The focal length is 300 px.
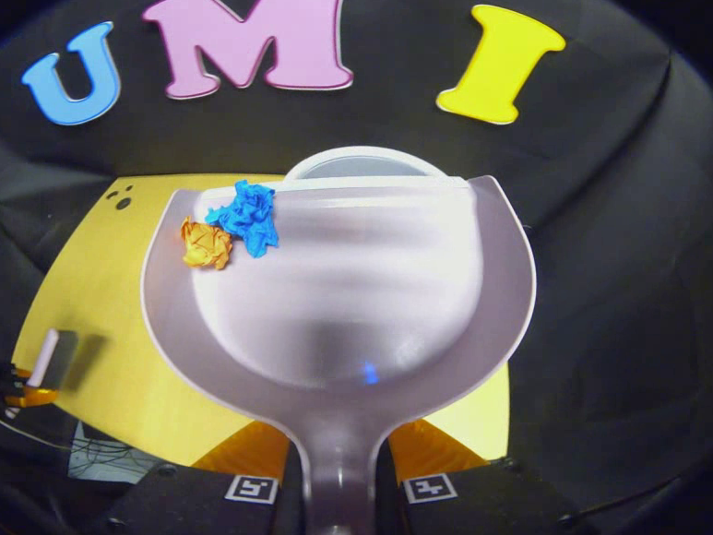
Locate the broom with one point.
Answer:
[48,358]

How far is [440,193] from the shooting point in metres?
0.178

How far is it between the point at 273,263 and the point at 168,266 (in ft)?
0.206

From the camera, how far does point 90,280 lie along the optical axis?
29.5 cm

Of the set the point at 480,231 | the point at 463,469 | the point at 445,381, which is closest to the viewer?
the point at 463,469

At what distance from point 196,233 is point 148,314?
0.214 ft

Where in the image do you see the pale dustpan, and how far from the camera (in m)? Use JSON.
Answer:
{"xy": [336, 304], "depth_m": 0.161}

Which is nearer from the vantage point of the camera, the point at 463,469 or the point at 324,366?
the point at 463,469

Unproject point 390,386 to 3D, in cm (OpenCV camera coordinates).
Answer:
(1.8, 6.6, 13.5)

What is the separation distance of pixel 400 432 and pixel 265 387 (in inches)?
2.73

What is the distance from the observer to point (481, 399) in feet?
0.853

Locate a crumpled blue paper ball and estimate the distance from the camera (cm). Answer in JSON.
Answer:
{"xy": [246, 217], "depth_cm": 16.6}

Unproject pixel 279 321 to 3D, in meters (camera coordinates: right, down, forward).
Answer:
(-0.042, 0.034, 0.155)

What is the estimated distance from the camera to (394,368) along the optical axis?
0.469 feet

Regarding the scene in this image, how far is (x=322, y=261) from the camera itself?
0.560 ft

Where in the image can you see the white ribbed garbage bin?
(362, 163)

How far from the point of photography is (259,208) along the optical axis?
0.556 ft

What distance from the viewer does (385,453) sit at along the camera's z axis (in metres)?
0.089

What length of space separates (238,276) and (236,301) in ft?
0.057

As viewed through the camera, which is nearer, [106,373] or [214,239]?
[214,239]

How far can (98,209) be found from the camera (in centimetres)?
37.0
